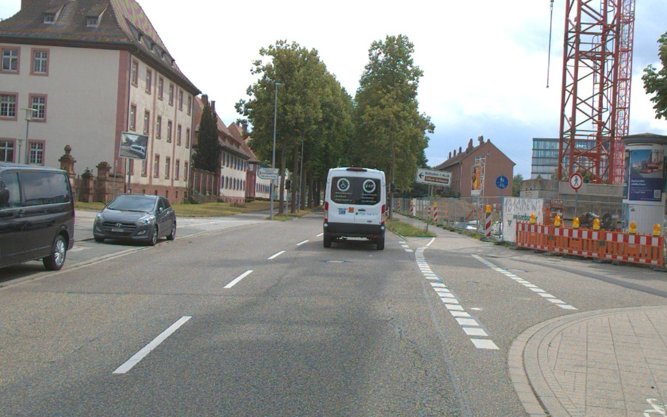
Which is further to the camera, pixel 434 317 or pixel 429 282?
pixel 429 282

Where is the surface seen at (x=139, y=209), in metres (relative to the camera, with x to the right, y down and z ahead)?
(-6.53, 0.02, 23.98)

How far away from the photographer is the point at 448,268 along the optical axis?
55.1ft

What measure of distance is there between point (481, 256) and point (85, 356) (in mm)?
17803

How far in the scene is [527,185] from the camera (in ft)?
112

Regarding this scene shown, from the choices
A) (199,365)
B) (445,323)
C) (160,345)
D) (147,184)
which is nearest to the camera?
(199,365)

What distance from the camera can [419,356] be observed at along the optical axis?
7036 millimetres

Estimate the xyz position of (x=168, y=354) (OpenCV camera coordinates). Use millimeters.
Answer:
(-1609, 1353, 6943)

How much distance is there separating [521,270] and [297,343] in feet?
37.9

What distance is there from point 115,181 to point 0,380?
133 ft

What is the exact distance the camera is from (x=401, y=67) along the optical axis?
2699 inches

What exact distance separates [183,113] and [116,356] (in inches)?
2655

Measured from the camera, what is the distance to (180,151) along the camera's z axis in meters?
71.4

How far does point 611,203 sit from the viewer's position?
81.2 ft

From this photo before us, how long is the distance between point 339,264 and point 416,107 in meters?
55.5

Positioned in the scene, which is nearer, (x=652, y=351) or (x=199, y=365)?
(x=199, y=365)

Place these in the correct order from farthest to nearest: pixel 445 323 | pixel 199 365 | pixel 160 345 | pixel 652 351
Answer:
pixel 445 323, pixel 652 351, pixel 160 345, pixel 199 365

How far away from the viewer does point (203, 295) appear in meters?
11.1

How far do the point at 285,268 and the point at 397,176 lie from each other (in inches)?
2098

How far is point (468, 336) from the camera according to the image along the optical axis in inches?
318

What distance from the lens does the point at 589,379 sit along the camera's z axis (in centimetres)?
621

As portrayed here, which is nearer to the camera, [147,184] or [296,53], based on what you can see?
[296,53]

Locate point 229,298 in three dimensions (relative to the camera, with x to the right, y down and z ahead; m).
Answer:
(-1.56, 1.29, 10.70)
